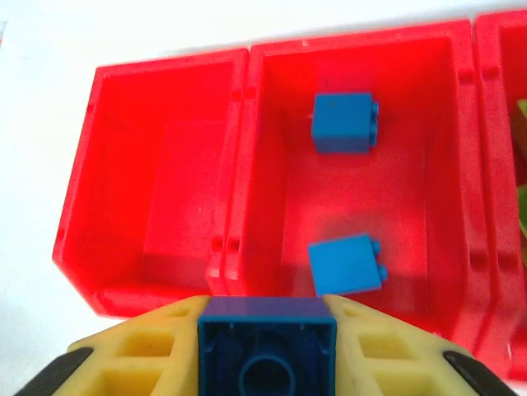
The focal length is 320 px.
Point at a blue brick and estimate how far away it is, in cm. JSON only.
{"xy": [265, 347], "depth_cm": 6.9}
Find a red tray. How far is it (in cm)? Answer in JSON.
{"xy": [237, 148], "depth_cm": 18.7}
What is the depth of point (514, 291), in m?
0.131
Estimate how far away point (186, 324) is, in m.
0.073
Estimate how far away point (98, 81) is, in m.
0.231
